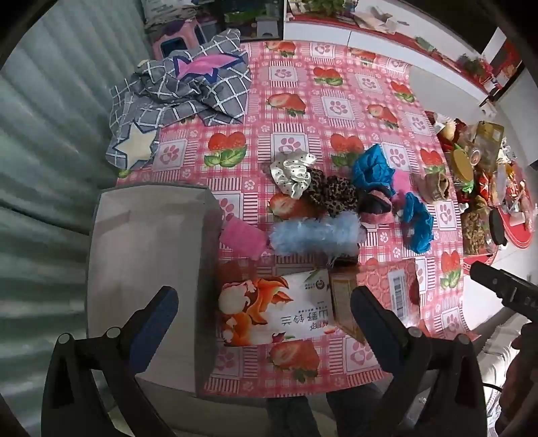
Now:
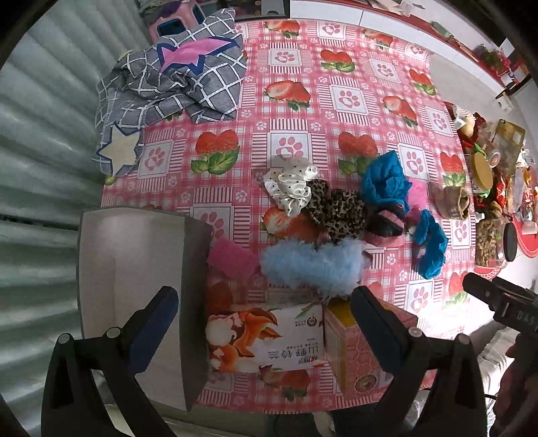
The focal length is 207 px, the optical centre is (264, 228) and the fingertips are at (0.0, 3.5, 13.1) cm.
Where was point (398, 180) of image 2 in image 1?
[383, 167]
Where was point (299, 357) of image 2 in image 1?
[311, 321]
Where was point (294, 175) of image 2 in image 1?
[297, 161]
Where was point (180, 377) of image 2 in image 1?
[191, 359]
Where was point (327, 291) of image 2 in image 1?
[331, 253]
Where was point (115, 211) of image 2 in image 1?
[134, 189]
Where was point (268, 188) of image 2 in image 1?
[273, 176]
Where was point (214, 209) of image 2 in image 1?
[225, 196]
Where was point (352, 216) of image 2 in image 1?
[346, 196]
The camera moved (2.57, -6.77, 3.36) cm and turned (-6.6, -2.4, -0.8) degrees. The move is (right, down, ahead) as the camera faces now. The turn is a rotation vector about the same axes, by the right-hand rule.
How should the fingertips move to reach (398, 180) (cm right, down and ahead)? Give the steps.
Same point in image 1: (383, 167)
Lens distortion: too large to triangulate
Depth by eye ≈ 25.3 cm
Right of the camera ≈ 19.8 cm
Down from the camera ≈ -7.2 cm
Offset = (right, down, depth) − fingertips = (19.8, -7.2, 25.3) − (0.0, 3.5, 13.1) = (19.8, -10.7, 12.2) cm
Between the fingers? no
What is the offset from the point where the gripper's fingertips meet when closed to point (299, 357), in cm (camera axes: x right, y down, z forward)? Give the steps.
Same point in image 1: (311, 321)
Lens distortion: too large to triangulate
Depth by eye ≈ 22.1 cm
Right of the camera ≈ 4.4 cm
Down from the camera ≈ 16.1 cm
Offset = (right, down, depth) − fingertips = (4.4, 16.1, 22.1) − (0.0, 3.5, 13.1) = (4.4, 12.6, 9.0) cm
Between the fingers? no
